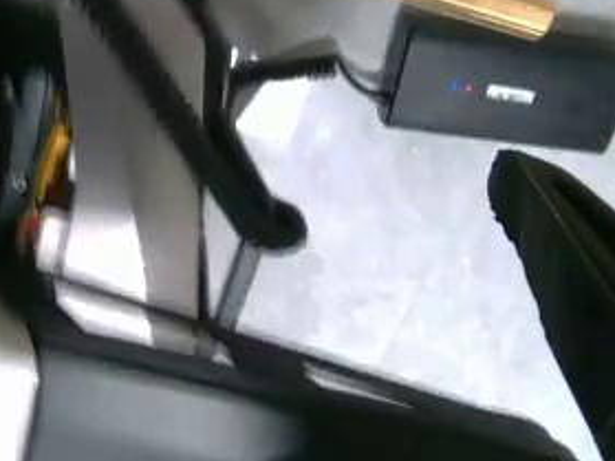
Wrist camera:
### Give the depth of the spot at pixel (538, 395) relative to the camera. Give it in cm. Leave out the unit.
102.8

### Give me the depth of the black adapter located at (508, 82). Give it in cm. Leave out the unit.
72.5

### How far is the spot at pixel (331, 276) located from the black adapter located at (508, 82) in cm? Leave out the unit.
30.4

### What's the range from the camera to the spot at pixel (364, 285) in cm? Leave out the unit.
90.0

